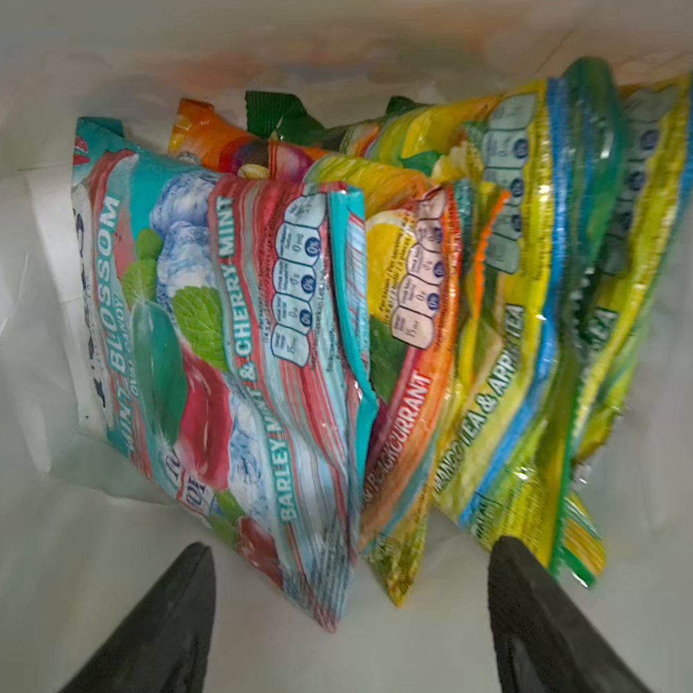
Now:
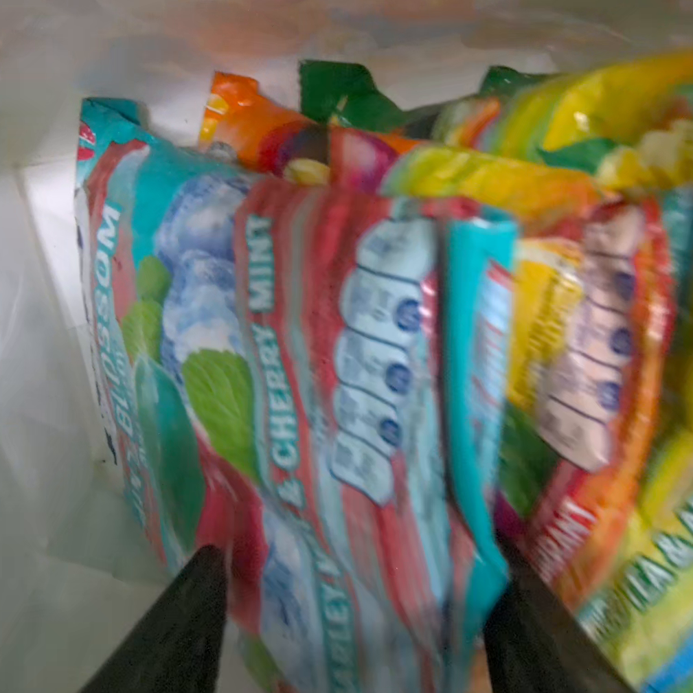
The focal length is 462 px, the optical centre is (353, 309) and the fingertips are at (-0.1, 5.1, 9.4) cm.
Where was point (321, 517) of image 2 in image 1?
[268, 384]
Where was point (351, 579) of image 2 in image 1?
[288, 428]
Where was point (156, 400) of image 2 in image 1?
[151, 329]
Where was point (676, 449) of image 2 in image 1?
[474, 333]
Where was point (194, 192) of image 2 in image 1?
[177, 184]
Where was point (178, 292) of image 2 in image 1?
[169, 250]
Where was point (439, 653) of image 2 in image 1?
[344, 467]
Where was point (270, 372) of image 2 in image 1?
[233, 295]
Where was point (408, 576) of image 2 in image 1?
[321, 413]
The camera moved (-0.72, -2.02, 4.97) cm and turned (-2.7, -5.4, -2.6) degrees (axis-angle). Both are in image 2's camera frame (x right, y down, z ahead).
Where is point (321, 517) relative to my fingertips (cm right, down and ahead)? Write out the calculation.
Same point in image 1: (268, 384)
Lens distortion: small
Corrected for the turn = (268, 384) rotated by (2.7, 5.4, 2.6) degrees = (310, 358)
Disparity in y = 358 - 517 = -159 px
Pixels from centre = 358 - 309 = 49 px
Depth = (focal length * move down - pixels from centre * move ahead) / disparity = (462 * (-2.02) - 49 * 4.97) / (-159) = (-933.24 - 243.53) / (-159) = -1176.77 / (-159) = 7.4 cm
Right of the camera ≈ -0.5 cm
Down from the camera ≈ 3.1 cm
Offset = (right, down, depth) - fingertips = (-0.5, 3.1, 7.4) - (-0.1, 5.1, 9.4) = (-0.4, -2.0, -2.0) cm
Between the fingers? no
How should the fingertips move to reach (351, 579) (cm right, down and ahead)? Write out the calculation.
Same point in image 1: (288, 428)
Lens distortion: small
Corrected for the turn = (288, 428) rotated by (2.7, 5.4, 2.6) degrees = (328, 402)
Disparity in y = 402 - 579 = -177 px
Pixels from centre = 402 - 309 = 93 px
Depth = (focal length * move down - pixels from centre * move ahead) / disparity = (462 * (-2.02) - 93 * 4.97) / (-177) = (-933.24 - 462.21) / (-177) = -1395.45 / (-177) = 7.9 cm
Right of the camera ≈ 0.0 cm
Down from the camera ≈ 4.3 cm
Offset = (right, down, depth) - fingertips = (0.0, 4.3, 7.9) - (-0.1, 5.1, 9.4) = (0.1, -0.8, -1.5) cm
Between the fingers? maybe
